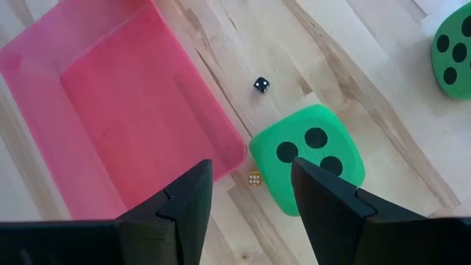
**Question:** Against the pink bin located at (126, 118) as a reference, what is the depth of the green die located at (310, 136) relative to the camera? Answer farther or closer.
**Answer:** Closer.

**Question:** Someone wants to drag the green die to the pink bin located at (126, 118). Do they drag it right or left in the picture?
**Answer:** Left.

